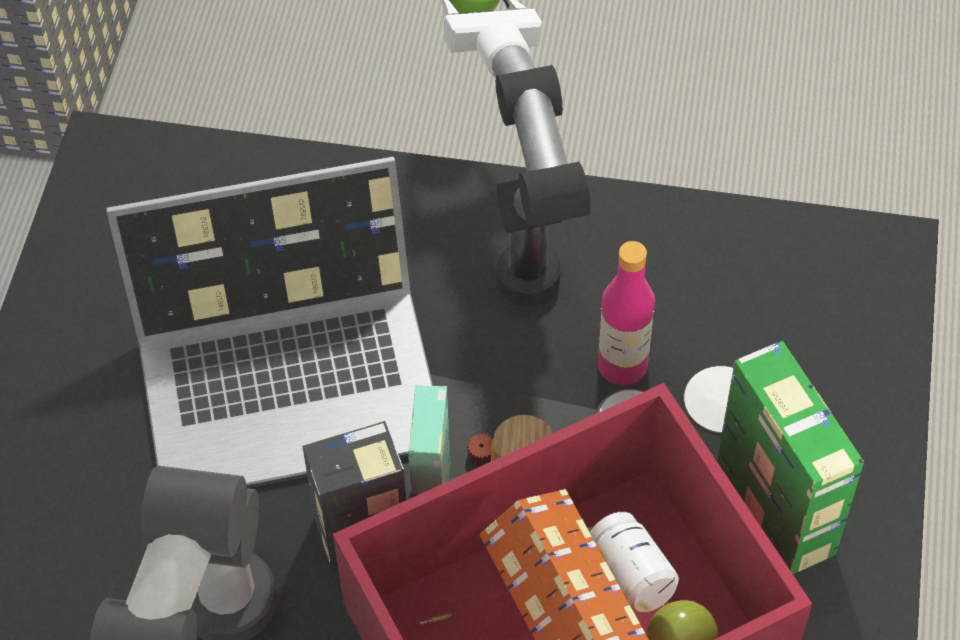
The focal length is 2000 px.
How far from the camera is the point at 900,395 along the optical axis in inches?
93.47

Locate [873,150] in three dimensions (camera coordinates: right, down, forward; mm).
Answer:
(710, -306, 3602)

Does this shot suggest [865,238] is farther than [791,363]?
Yes

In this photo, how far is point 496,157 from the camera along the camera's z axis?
3.603m

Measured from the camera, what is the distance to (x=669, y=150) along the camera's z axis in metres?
3.607

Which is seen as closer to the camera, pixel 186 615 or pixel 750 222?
pixel 186 615

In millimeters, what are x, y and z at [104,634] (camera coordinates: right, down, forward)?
(-367, 308, 1952)

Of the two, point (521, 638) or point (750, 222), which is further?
point (750, 222)

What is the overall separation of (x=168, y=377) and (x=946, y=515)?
55.08 inches

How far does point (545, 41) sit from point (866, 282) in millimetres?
1420

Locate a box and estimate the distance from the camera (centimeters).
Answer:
(429,439), 214.9 centimeters

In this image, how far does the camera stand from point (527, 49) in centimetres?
233.3

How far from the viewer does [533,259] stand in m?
2.393

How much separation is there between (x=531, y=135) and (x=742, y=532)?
0.490 m

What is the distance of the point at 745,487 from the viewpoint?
227.3 centimetres

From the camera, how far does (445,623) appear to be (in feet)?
7.260

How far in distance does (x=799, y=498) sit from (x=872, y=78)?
173.9 centimetres

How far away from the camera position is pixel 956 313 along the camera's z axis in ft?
11.170
